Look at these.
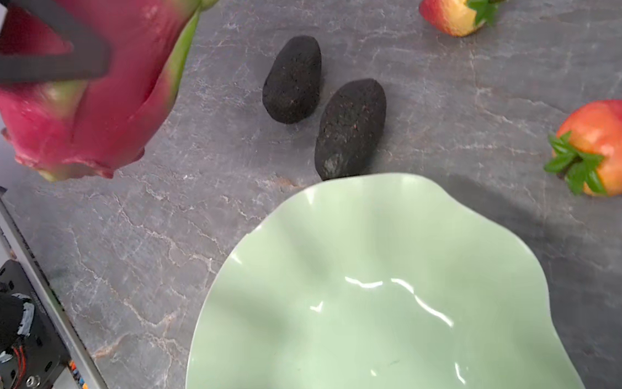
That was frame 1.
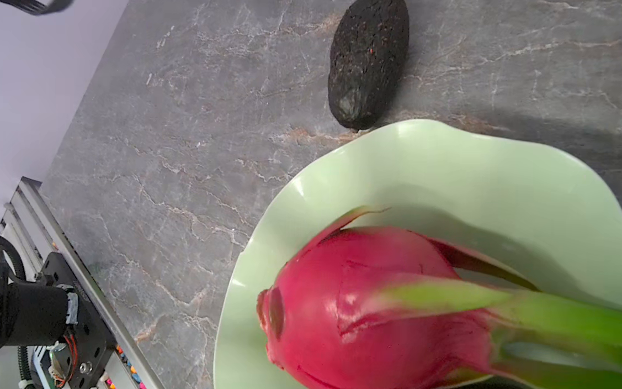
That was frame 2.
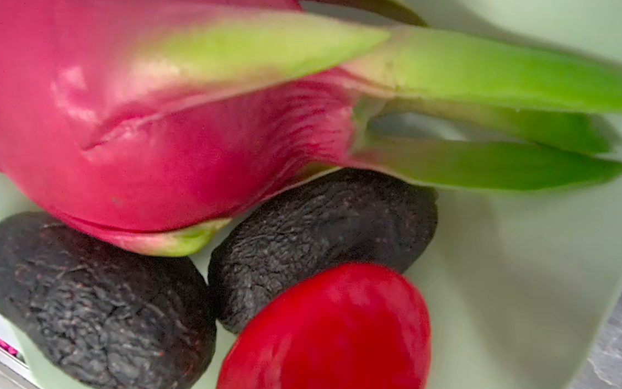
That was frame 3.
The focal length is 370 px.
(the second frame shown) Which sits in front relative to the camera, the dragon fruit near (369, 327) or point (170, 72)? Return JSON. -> {"answer": "dragon fruit near (369, 327)"}
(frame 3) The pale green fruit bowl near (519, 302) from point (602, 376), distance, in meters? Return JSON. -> {"answer_m": 0.094}
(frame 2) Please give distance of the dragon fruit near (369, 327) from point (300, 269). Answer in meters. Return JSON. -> {"answer_m": 0.044}
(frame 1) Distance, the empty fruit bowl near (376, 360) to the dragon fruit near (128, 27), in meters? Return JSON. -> {"answer_m": 0.243}
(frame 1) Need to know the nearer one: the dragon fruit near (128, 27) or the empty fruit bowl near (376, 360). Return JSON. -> {"answer": "dragon fruit"}
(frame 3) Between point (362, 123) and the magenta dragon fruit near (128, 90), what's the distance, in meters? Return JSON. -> {"answer_m": 0.060}
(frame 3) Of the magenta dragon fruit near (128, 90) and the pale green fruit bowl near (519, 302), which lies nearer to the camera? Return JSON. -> {"answer": "magenta dragon fruit"}
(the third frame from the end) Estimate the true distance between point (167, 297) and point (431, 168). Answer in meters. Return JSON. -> {"answer_m": 0.272}
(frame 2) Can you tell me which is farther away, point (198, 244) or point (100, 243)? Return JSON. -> {"answer": "point (100, 243)"}
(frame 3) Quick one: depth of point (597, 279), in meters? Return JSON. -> {"answer_m": 0.085}
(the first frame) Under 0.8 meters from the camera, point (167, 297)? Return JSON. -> {"answer": true}
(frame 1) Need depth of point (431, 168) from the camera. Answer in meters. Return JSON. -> {"answer_m": 0.311}
